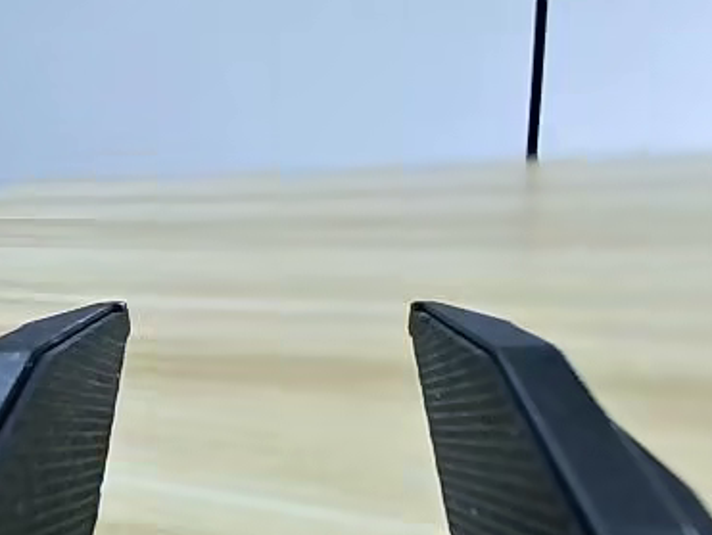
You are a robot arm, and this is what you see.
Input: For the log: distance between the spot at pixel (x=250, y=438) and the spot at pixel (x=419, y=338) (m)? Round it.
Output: 0.20 m.
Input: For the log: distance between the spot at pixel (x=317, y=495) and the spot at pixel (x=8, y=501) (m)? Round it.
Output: 0.20 m.
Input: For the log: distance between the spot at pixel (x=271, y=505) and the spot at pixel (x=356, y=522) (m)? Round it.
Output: 0.04 m.
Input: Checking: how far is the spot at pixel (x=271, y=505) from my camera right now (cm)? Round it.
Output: 24 cm.
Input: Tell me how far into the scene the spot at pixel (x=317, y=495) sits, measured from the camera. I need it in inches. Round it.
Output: 10 in.
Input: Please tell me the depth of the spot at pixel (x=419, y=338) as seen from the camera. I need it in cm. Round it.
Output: 10 cm.
